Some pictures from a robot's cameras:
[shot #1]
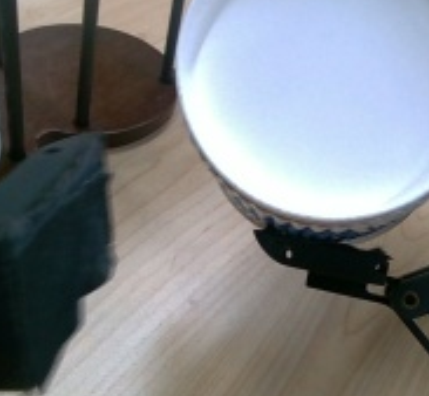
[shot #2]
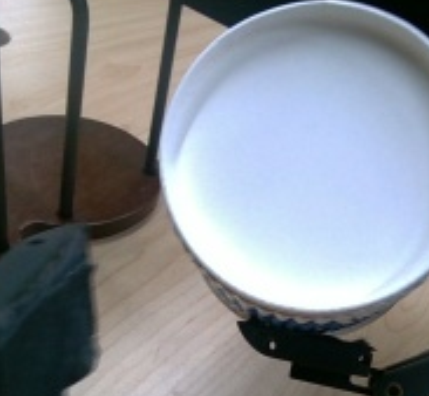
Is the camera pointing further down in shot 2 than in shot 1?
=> no
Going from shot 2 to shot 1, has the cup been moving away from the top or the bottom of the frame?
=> the bottom
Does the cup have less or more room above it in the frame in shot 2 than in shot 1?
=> more
